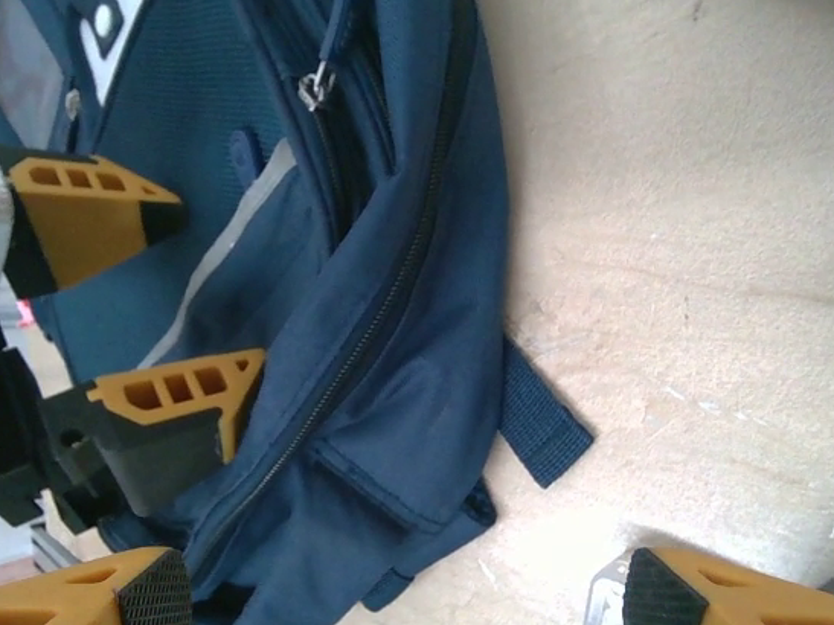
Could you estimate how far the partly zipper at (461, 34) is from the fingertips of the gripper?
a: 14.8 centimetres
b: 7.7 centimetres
a
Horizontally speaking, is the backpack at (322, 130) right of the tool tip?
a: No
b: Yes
a
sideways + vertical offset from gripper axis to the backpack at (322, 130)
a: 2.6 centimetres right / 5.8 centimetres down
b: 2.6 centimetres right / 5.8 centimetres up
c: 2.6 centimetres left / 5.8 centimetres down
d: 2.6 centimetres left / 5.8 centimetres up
d
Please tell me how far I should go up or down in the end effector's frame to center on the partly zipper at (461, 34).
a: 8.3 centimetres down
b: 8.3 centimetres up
b
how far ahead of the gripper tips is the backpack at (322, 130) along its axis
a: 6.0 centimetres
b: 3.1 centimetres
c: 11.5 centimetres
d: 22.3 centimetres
c
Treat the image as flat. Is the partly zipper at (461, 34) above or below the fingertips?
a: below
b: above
b
